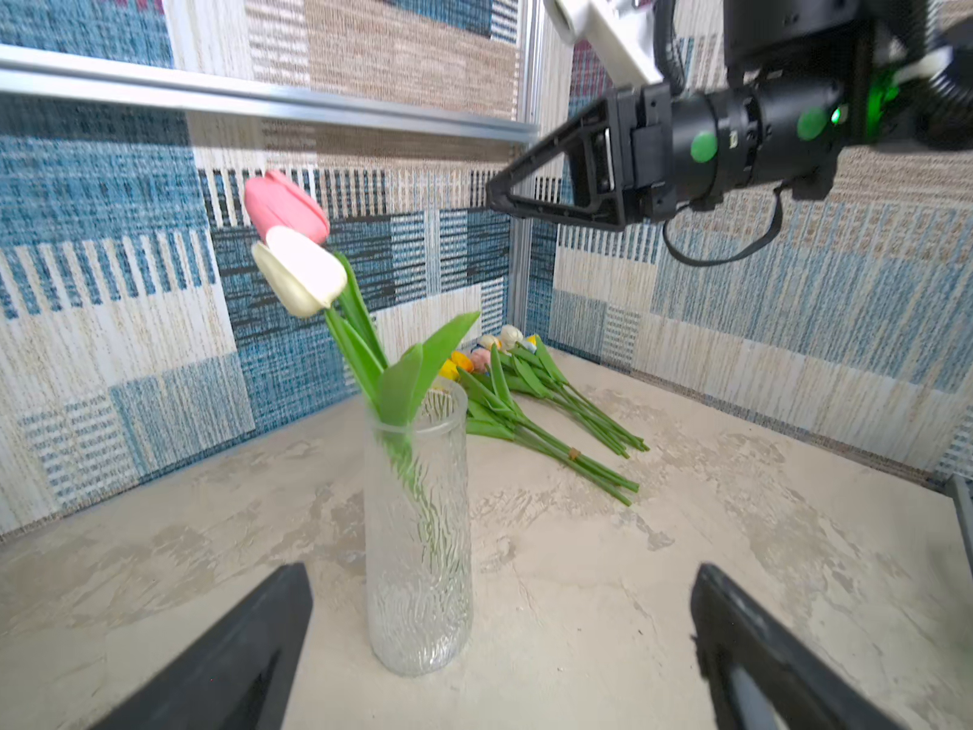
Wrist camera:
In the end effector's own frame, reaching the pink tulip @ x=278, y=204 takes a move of 0.114m to the left, 0.056m up and 0.169m forward.
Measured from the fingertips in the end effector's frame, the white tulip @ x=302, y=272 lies 0.090m to the left, 0.032m up and 0.131m forward.
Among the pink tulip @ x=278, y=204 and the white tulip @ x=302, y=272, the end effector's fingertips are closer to the white tulip.
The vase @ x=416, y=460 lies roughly 0.157m from the fingertips.
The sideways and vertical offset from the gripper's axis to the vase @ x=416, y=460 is 0.046m to the left and 0.075m down.
